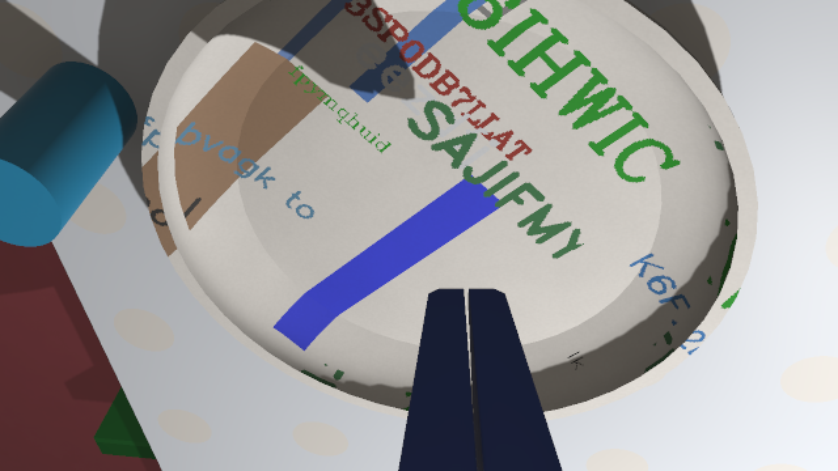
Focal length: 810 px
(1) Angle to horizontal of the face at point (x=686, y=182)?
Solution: 25 degrees
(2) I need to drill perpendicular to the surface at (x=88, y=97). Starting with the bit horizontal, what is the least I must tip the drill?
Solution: 0 degrees
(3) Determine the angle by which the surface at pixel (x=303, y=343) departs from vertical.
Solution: 51 degrees
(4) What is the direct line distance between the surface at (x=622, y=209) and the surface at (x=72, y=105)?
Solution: 12.1 centimetres
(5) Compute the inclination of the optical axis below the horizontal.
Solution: 48 degrees
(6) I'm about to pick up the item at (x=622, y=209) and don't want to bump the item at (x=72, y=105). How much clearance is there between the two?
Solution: 0.8 centimetres
